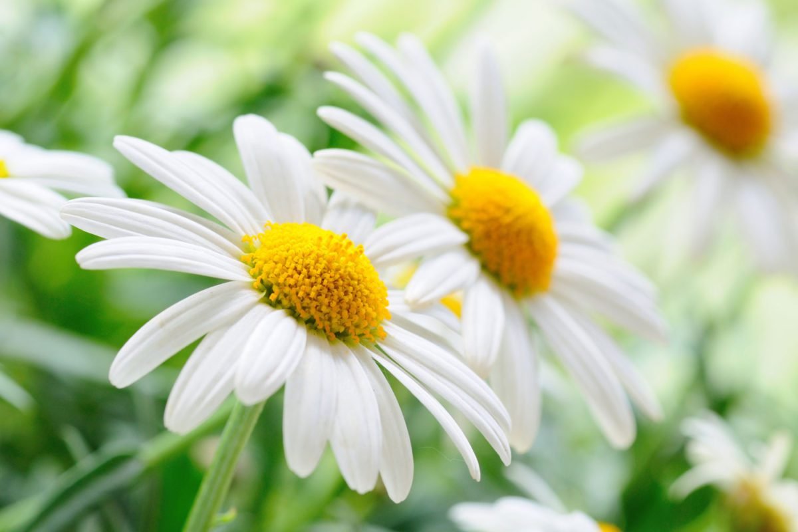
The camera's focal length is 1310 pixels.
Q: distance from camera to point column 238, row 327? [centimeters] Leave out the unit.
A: 12
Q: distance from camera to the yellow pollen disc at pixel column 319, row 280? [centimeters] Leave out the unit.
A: 13
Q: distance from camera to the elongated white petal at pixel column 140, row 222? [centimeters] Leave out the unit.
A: 13
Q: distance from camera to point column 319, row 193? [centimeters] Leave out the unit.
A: 14
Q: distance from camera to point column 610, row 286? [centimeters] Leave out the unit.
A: 17
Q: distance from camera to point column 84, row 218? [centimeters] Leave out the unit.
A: 12
